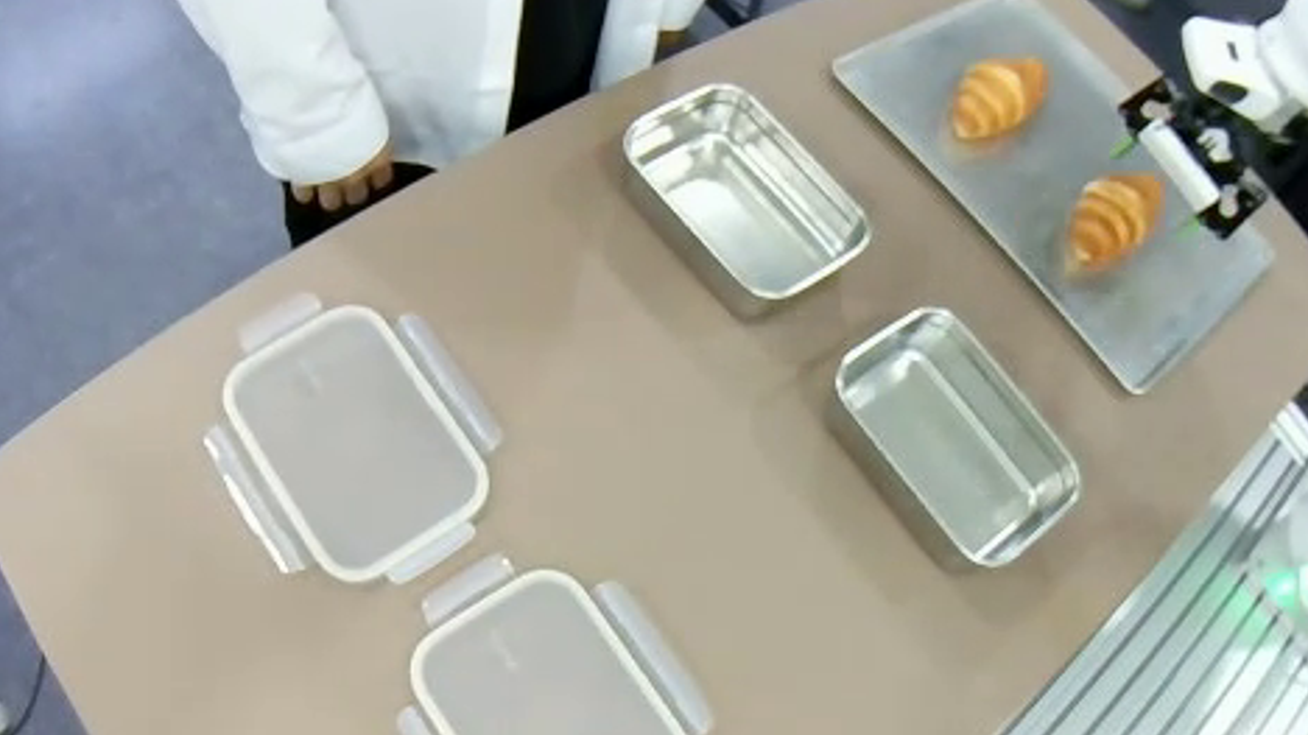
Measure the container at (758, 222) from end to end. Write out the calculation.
True size ~ 18.9 cm
Edges: (660, 107), (818, 284)
Apparent size = sqrt((818 - 660)**2 + (284 - 107)**2) = 237 px
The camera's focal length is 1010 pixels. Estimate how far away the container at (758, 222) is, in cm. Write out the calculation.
Depth = focal length * true size / apparent size = 1010 * 18.9 / 237 = 80.5 cm
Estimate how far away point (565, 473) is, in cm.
69.5
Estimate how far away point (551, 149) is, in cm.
77.9
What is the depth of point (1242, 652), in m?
0.940
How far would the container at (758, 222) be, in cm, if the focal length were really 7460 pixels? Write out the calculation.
Depth = focal length * true size / apparent size = 7460 * 18.9 / 237 = 594.9 cm
